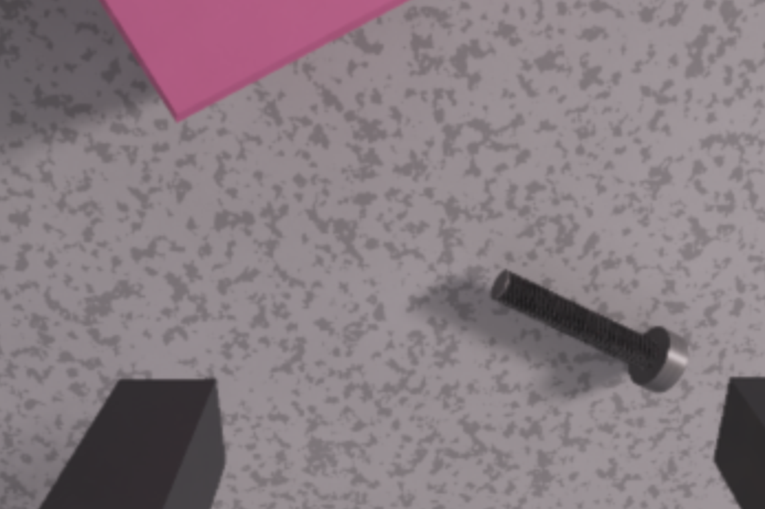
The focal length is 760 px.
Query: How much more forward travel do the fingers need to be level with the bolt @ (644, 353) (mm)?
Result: 59 millimetres.
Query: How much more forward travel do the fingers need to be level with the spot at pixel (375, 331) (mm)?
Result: 67 millimetres.
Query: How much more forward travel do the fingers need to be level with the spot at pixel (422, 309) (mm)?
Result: 68 millimetres.
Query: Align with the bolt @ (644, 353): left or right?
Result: Right.
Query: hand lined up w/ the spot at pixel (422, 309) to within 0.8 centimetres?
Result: No.
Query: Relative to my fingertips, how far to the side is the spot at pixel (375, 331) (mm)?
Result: 17 millimetres left.
